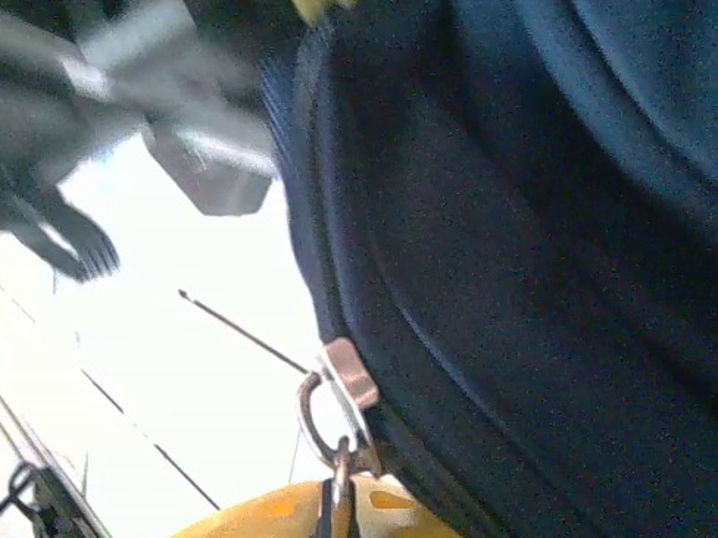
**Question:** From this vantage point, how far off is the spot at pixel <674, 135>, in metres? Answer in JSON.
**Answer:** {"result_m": 0.097}

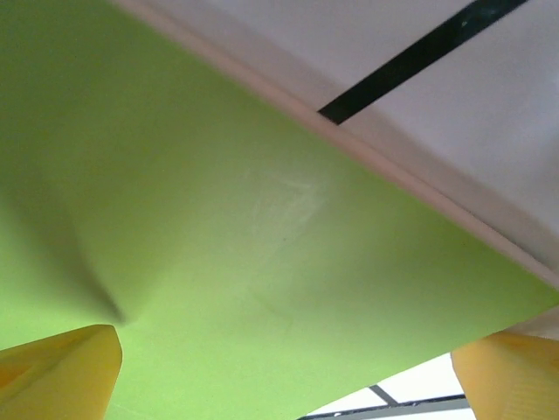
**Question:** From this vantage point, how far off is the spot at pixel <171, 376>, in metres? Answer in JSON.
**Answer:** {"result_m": 0.121}

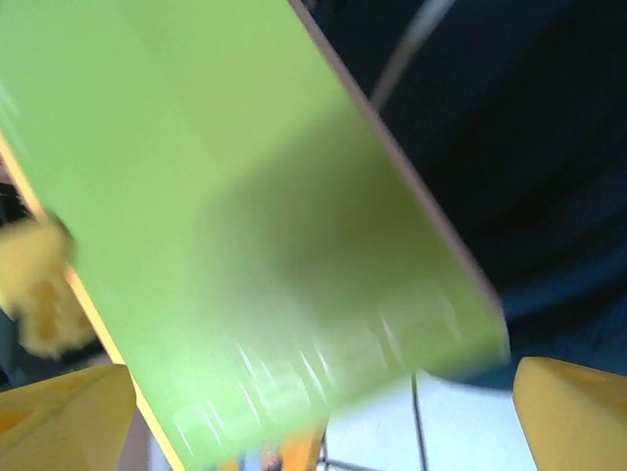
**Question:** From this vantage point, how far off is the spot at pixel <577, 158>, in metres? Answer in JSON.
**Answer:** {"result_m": 0.133}

